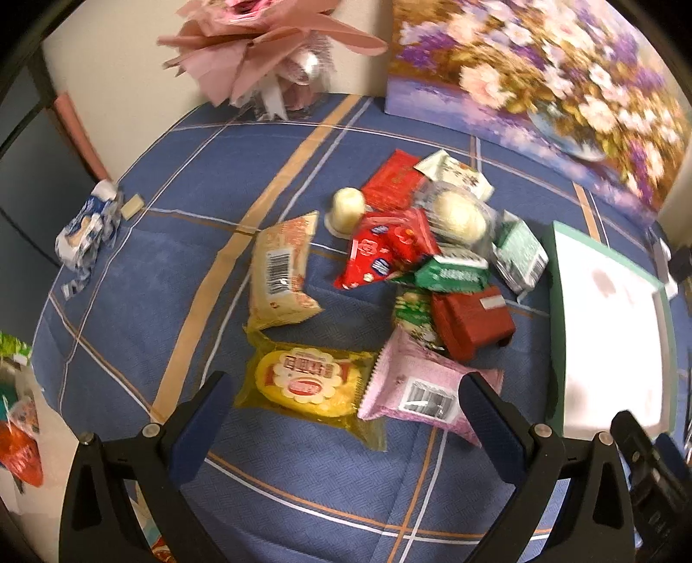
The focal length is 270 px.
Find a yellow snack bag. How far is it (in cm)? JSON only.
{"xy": [282, 247], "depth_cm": 20.0}
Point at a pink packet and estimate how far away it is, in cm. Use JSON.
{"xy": [414, 383], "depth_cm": 14.7}
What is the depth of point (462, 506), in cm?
14.2
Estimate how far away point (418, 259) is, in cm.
17.8
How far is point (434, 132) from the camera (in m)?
0.338
